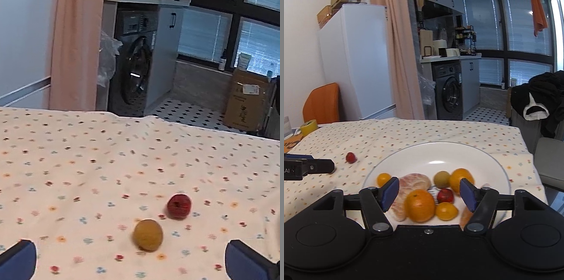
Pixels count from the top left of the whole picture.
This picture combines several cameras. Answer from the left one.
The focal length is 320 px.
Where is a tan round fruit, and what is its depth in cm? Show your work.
Location: (148, 234)
Edges: (147, 219), (147, 252)
Span in the image = 252 − 219 = 33 px
Actual span ≈ 2.9 cm
Distance = focal length × actual span ÷ span in the image = 320 × 2.9 ÷ 33 = 28.1 cm
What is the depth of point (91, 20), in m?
1.14
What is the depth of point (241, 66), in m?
2.53
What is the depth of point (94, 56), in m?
1.23
